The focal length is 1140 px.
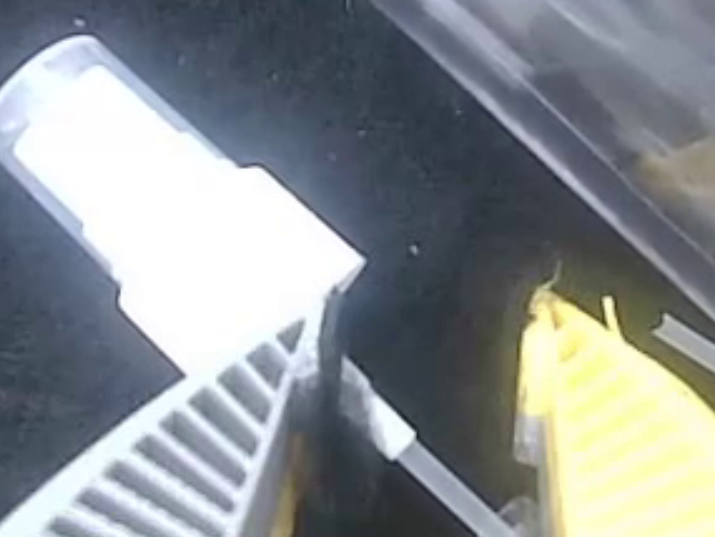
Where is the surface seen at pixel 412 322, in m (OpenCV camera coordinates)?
(0.007, 0.007, 0.146)

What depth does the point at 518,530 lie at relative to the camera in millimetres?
137

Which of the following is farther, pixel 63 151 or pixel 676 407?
pixel 63 151

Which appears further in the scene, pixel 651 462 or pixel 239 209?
pixel 239 209

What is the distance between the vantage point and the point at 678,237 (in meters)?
0.125

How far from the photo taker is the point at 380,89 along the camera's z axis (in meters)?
0.149

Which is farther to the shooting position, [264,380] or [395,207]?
[395,207]

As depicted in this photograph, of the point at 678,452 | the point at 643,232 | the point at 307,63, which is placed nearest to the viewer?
the point at 678,452

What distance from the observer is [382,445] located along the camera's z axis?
0.137m

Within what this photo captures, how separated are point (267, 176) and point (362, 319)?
0.022 meters

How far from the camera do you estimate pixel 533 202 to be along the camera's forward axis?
148 mm

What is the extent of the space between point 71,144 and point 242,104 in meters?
0.023

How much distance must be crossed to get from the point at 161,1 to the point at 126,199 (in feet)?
0.099

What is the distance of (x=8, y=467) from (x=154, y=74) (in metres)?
0.051

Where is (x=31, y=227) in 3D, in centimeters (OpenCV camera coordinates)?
(-4.0, -0.5, 14.4)

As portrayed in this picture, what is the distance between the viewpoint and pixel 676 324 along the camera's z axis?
5.72 inches

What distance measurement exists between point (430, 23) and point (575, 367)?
4.0 cm

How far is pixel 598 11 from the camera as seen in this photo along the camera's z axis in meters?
0.119

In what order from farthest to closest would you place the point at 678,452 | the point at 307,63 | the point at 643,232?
the point at 307,63 → the point at 643,232 → the point at 678,452

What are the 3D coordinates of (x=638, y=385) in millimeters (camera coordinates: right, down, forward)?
(28, 12, 112)

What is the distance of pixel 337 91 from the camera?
148 mm

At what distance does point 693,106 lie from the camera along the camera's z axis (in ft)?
0.391
